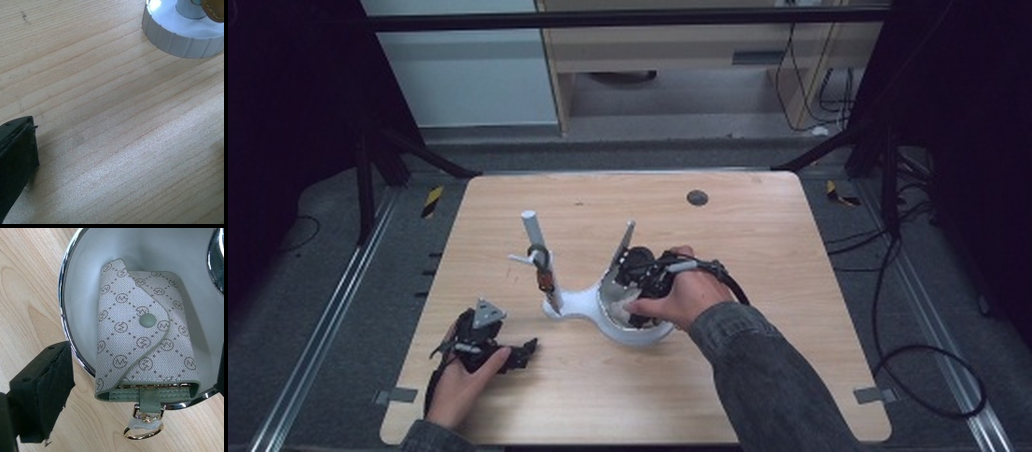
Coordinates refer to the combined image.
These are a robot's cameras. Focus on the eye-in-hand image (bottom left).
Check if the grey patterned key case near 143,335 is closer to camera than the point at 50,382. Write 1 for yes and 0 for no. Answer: 0
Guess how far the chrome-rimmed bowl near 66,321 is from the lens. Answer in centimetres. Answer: 13.7 cm
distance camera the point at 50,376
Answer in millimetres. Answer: 75 mm
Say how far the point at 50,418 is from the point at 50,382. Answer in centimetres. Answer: 1.3 cm
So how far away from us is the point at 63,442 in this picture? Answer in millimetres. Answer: 212 mm
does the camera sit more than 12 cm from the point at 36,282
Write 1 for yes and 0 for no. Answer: 1
